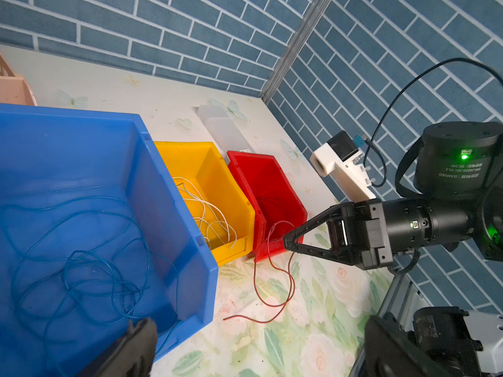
Operator: How much does the wrist need to advance for the fingertips to be even with the red plastic bin seen at (256, 170), in centimeters?
Robot: 36.4 centimetres ahead.
Operator: What left-right shift would put the TCP in line with the red plastic bin seen at (256, 170), in centimeters?
Robot: From here, 0.6 centimetres left.
Operator: If I want the fingers aimed exactly at the blue plastic bin seen at (38, 158), how do I shift them without going forward, in centimeters?
Robot: I'd say 22.8 centimetres left and 2.1 centimetres up.
